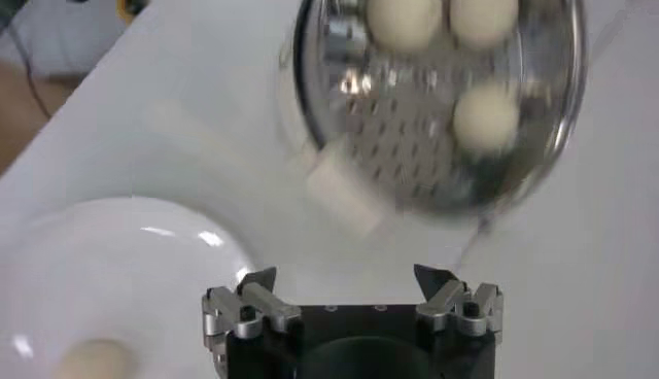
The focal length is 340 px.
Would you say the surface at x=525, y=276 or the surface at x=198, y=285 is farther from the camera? the surface at x=525, y=276
